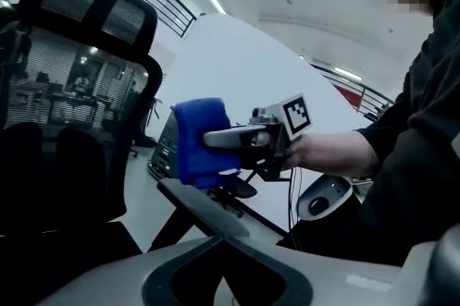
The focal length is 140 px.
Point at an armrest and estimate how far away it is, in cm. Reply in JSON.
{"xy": [205, 214], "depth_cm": 27.3}
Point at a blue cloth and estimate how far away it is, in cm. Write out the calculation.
Pixel: (202, 165)
Edge pixels: (199, 99), (211, 186)
Apparent span = √((211 - 199)² + (186 - 99)²) = 88 px
Physical span ≈ 14.0 cm
Depth = focal length × physical span / apparent span = 140 × 14.0 / 88 = 22.3 cm
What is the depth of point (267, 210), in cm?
200.5
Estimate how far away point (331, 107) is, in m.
1.538
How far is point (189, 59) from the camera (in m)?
2.626
